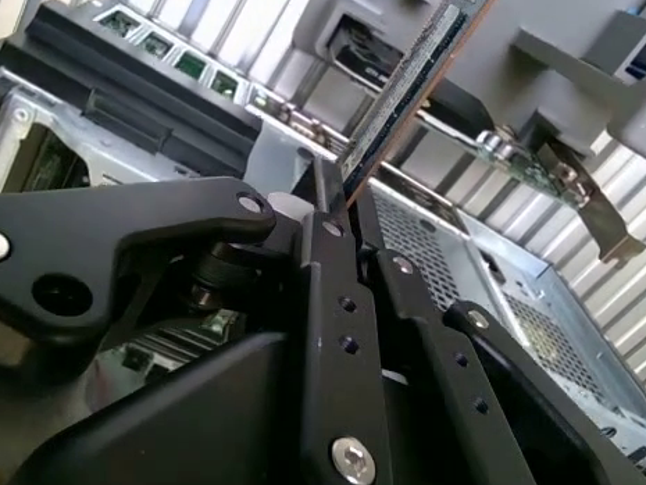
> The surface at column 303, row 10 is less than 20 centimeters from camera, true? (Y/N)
N
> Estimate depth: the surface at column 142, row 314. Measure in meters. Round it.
0.10 meters or so.
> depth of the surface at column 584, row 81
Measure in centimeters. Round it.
25 centimeters.
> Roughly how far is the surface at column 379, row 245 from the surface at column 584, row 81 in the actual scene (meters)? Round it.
Estimated: 0.17 meters.
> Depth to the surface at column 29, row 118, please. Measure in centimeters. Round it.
Around 17 centimeters.
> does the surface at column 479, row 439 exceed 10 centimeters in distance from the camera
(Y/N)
N
